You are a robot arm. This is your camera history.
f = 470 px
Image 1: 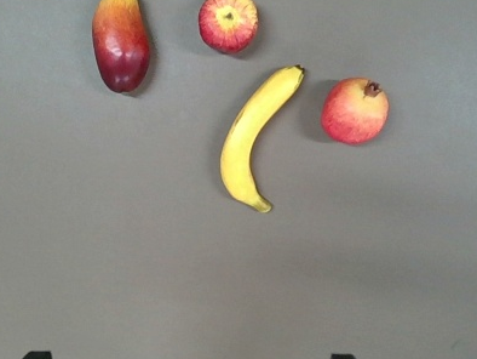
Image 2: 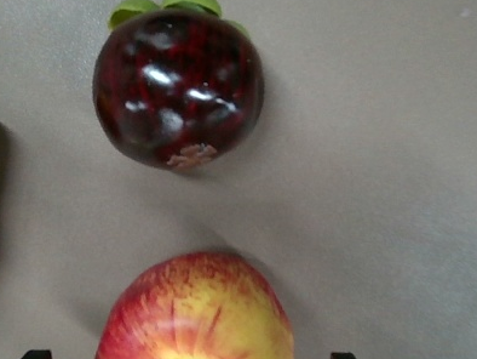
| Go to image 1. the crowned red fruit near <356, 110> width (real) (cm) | 7.4 |
